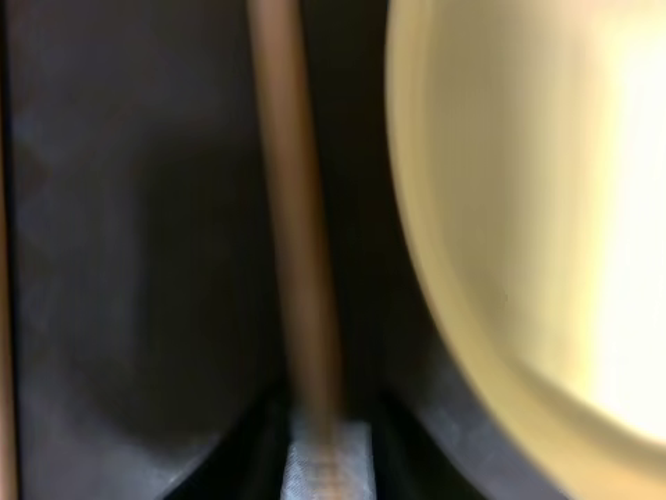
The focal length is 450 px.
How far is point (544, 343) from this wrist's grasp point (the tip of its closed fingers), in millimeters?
50

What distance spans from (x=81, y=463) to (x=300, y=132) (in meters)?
0.082

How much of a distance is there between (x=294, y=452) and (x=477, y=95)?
80 mm

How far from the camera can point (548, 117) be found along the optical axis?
8.9cm

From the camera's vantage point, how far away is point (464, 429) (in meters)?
0.100

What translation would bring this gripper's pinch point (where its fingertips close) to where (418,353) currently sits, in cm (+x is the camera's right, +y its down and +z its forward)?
(2.1, -1.2, 0.1)

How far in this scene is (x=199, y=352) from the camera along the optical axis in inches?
3.59

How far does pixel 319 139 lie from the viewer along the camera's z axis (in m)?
0.088

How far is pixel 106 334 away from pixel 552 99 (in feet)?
0.327

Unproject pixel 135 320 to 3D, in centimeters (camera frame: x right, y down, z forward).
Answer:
(-4.0, 1.4, 8.9)

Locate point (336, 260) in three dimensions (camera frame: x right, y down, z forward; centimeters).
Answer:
(0.1, 0.2, 9.1)

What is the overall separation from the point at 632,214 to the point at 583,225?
0.036 feet

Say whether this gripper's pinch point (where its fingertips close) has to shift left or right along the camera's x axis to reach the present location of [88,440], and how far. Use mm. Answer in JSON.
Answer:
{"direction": "left", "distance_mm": 47}

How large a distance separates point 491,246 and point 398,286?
0.020 metres

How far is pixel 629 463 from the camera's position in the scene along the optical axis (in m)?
0.097

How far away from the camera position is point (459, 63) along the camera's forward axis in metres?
0.086

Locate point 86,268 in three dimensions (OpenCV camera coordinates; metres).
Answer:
(-0.048, 0.004, 0.086)

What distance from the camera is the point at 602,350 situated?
3.84 inches

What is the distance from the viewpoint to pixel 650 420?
0.101 meters

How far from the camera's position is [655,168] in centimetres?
9.4

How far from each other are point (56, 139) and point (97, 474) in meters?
0.069
